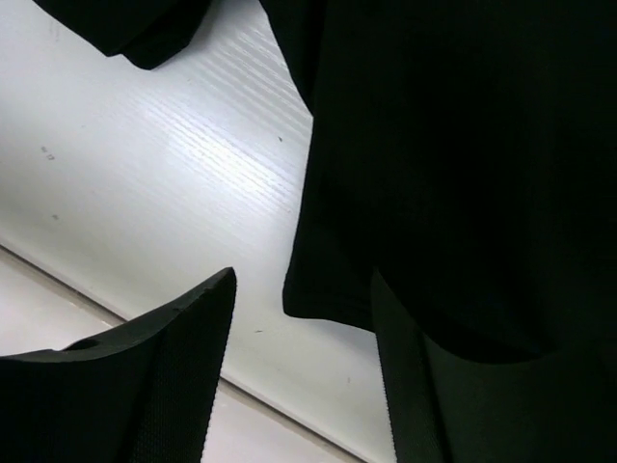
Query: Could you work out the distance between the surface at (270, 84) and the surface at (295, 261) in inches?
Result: 3.6 in
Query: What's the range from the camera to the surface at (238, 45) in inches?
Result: 6.8 in
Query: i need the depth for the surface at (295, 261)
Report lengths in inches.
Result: 8.2 in
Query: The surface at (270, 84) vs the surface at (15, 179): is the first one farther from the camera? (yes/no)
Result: no
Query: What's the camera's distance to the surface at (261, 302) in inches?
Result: 9.0 in
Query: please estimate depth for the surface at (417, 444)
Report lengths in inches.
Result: 3.1 in
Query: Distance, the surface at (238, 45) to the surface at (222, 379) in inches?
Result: 8.2 in
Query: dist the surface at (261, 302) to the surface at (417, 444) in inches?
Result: 6.2 in
